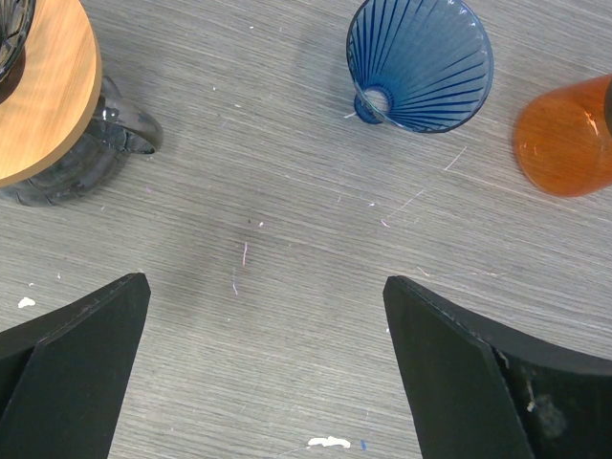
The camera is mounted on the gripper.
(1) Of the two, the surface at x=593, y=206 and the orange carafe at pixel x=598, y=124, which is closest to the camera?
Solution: The orange carafe at pixel x=598, y=124.
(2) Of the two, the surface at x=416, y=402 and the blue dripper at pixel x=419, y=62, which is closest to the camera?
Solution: The surface at x=416, y=402.
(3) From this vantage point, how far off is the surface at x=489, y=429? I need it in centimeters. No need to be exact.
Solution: Roughly 8 centimeters.
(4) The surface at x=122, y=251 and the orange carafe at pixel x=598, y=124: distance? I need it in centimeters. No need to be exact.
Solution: Roughly 34 centimeters in a straight line.
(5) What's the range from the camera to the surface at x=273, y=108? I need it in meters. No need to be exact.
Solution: It's about 0.32 meters away.
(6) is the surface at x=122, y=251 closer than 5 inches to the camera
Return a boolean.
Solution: false
